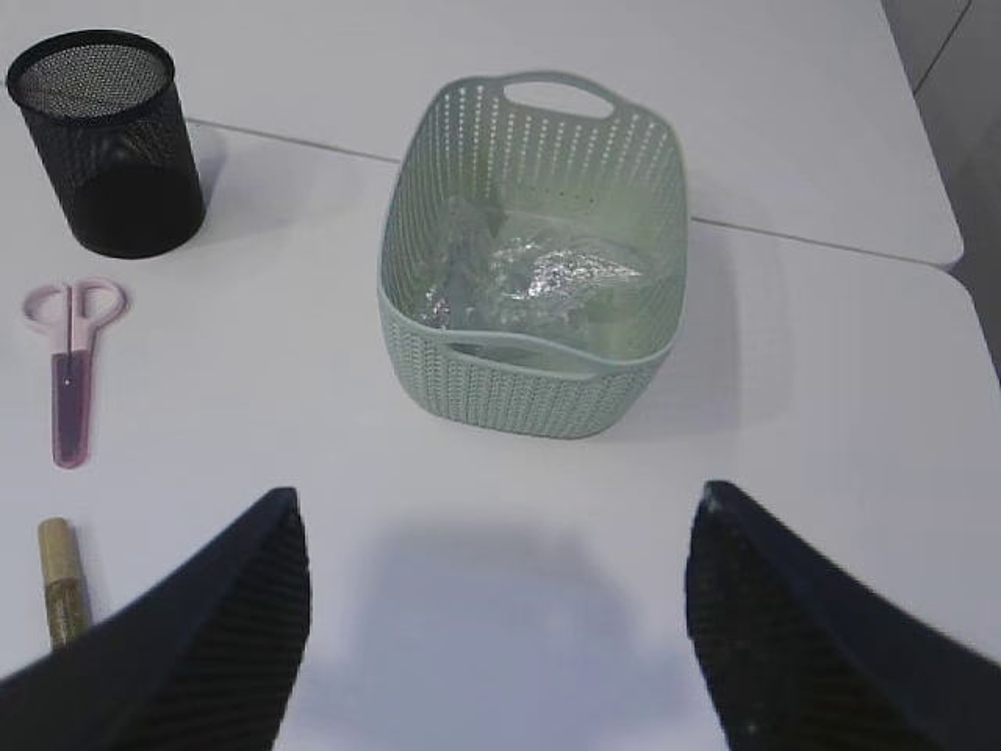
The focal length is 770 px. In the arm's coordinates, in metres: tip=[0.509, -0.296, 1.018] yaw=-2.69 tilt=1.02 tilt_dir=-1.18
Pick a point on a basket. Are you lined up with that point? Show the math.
Basket: pixel (540, 377)
Going straight down, the gripper lands at: (423, 732)
Gap right in the image ≈ 0.046 m
Gap up in the image ≈ 0.140 m
Image right, in the arm's axes = (cos(yaw), sin(yaw)) = (cos(-2.69), sin(-2.69)) = (-0.900, -0.436)
Image up, in the arm's axes = (-sin(yaw), cos(yaw)) = (0.436, -0.900)
Move = gap right · image right + gap up · image up = 0.046 · (-0.900, -0.436) + 0.140 · (0.436, -0.900) = (0.020, -0.146) m
Target = tip + move = (0.509, -0.296) + (0.020, -0.146) = (0.529, -0.442) m
Length of the move = √(0.020² + (-0.146)²) = 0.147 m
Lined up (within 0.02 m)? 0.147 ≥ 0.02, so no
